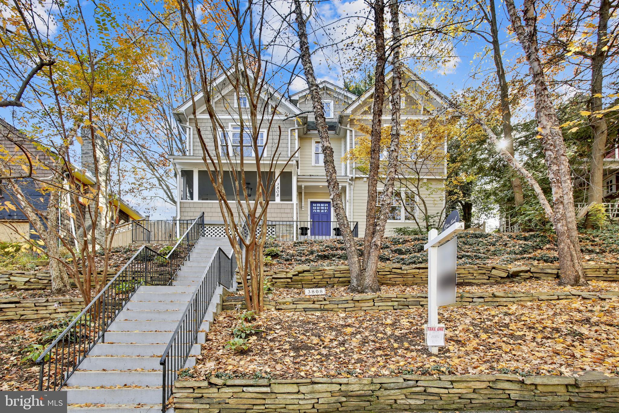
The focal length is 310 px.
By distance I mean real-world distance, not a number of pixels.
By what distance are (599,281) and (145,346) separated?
9.51 meters

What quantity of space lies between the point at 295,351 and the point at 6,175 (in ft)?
20.5

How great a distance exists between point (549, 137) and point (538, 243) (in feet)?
14.5

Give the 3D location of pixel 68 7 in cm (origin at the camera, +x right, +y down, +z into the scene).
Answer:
(-449, -371, 585)

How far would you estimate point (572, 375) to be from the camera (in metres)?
3.89

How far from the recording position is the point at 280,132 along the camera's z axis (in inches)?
193

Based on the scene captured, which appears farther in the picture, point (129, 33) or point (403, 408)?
point (129, 33)

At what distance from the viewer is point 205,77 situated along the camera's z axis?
177 inches

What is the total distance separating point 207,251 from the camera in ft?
30.0

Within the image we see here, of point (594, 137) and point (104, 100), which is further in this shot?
point (594, 137)

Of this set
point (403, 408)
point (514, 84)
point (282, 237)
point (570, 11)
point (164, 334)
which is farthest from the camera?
point (282, 237)

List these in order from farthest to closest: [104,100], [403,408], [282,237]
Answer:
[282,237] > [104,100] > [403,408]

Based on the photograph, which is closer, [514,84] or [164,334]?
[164,334]

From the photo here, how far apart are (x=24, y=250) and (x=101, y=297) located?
5.36m

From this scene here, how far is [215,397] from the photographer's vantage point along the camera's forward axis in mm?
3930

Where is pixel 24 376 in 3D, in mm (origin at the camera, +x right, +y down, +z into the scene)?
(-4181, 2492, 4605)

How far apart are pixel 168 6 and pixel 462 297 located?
7.98 m

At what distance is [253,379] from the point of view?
3.96 meters

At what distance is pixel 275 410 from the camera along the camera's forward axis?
390 cm

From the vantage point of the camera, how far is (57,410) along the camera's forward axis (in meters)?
3.99

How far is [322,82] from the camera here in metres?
16.3

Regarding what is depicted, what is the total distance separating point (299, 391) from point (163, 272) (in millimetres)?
4760

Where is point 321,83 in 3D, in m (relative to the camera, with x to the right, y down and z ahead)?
(0.65, -6.54, 16.72)
